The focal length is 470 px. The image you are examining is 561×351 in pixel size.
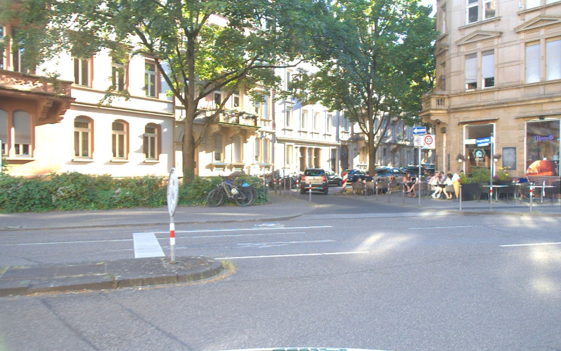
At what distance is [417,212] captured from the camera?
60.3ft

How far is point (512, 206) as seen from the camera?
1933cm

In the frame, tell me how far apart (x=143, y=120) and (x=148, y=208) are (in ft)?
44.0

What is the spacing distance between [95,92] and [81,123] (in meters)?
1.85

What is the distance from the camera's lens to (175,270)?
659 cm

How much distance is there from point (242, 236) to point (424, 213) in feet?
31.8

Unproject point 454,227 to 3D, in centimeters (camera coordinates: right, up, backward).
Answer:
(473, -144, -1314)

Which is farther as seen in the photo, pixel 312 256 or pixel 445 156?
pixel 445 156

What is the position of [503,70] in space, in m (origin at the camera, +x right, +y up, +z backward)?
(11.79, 5.26, -25.54)

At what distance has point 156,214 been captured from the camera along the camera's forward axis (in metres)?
16.1

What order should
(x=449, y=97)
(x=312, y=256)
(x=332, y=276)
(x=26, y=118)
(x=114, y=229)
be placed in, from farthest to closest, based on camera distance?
(x=449, y=97), (x=26, y=118), (x=114, y=229), (x=312, y=256), (x=332, y=276)

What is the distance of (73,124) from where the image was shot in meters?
25.7

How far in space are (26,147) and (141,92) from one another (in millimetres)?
7200

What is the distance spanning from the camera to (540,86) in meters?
24.0

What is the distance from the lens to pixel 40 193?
1667cm

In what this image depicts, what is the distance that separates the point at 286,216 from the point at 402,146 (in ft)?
180

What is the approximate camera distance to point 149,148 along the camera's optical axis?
3034 centimetres

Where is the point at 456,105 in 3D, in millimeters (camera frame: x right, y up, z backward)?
(10001, 3754, -27577)

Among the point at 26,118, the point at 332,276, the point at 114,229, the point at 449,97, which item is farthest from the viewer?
the point at 449,97

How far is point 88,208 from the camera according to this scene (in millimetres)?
17200

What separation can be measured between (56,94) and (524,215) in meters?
19.3

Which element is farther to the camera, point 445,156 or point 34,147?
point 445,156

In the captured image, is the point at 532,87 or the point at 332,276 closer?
the point at 332,276
